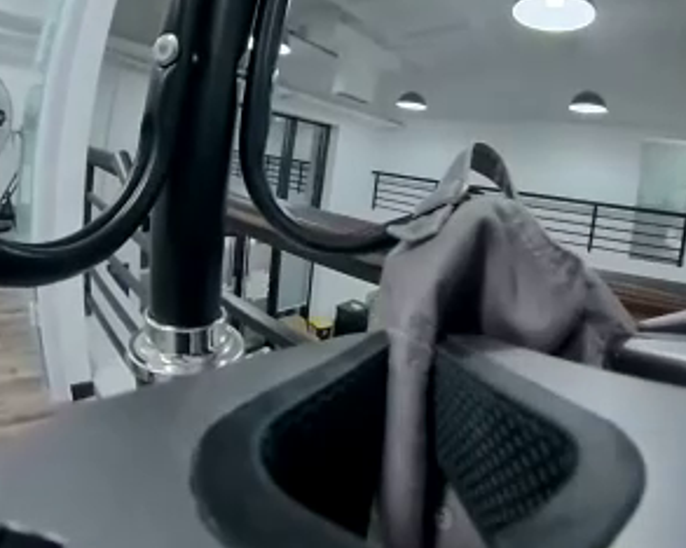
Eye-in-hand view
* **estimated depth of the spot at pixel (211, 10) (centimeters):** 10.9
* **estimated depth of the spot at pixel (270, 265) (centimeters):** 642.0
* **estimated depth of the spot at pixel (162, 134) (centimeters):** 11.6
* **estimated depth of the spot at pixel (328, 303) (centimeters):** 715.3
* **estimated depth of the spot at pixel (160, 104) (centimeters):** 11.2
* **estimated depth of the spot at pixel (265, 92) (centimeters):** 13.5
